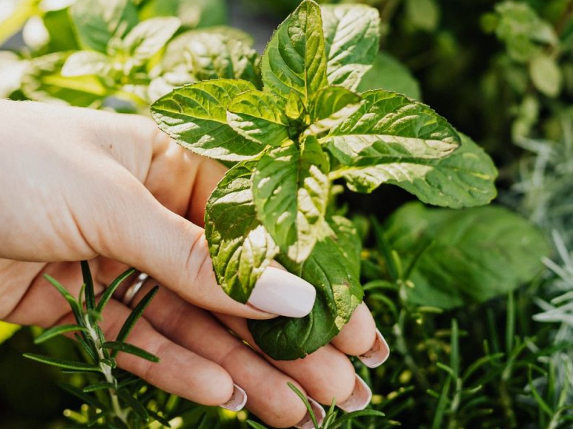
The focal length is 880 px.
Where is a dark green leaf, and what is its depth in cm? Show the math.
Position in the image: (464, 252)
Endpoints: (393, 247), (545, 255)
Size in pixels = sqrt((545 - 393)**2 + (255 - 247)**2) = 152 px
True size ~ 4.4 cm
Depth = focal length * true size / size in pixels = 880 * 4.4 / 152 = 25.5 cm
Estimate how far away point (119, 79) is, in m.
0.250
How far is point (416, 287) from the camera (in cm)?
24.9
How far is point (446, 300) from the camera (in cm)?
24.6
